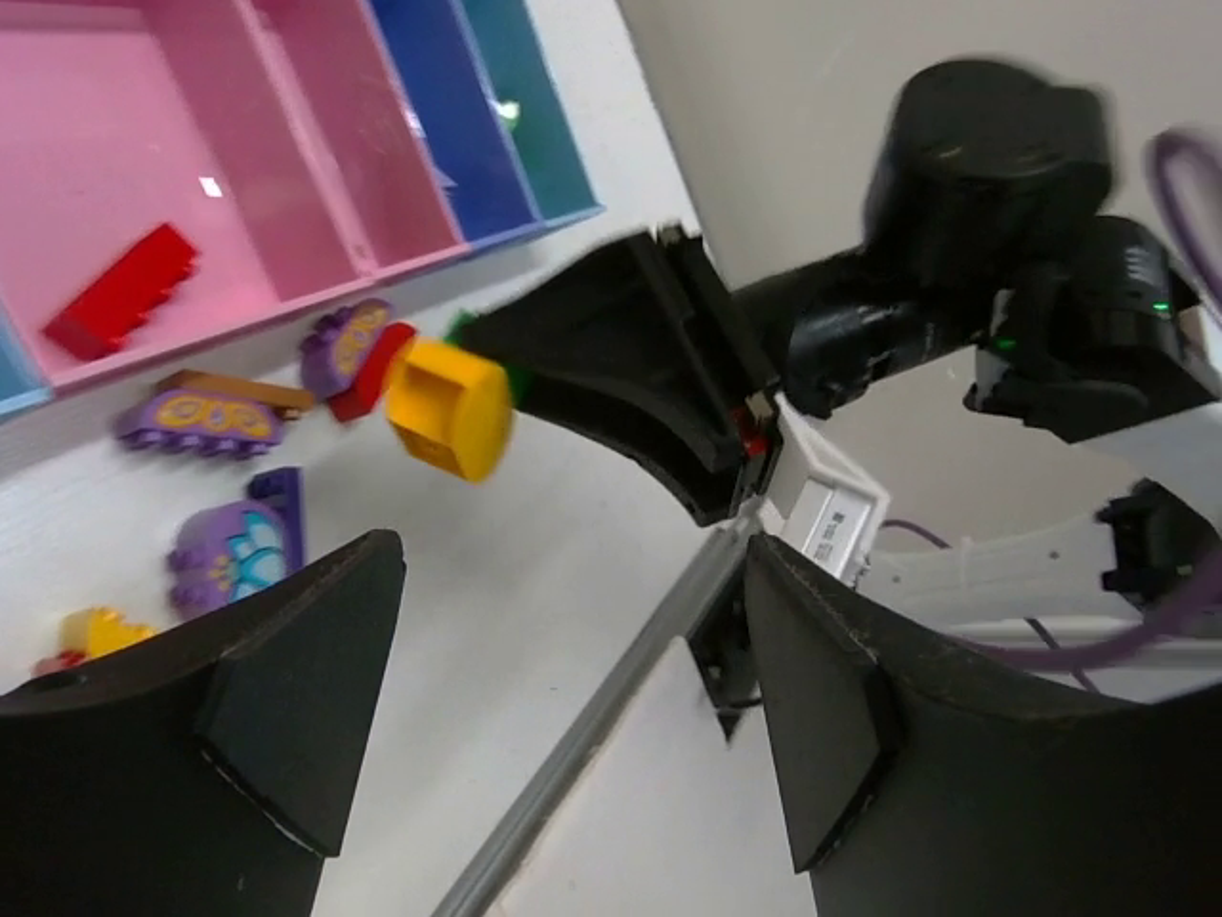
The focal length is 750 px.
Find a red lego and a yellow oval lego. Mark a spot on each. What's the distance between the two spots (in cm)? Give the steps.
Red lego: at (96, 323), depth ≈ 30.2 cm
Yellow oval lego: at (447, 396), depth ≈ 28.1 cm
Difference across the image ≈ 15.2 cm
Depth difference = 30.2 - 28.1 = 2.1 cm
Distance = √(difference across the image² + depth difference²) = √(15.2² + 2.1²) = 15.3 cm
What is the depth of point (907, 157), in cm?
23.4
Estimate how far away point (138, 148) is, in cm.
35.4
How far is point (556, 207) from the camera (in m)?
0.546
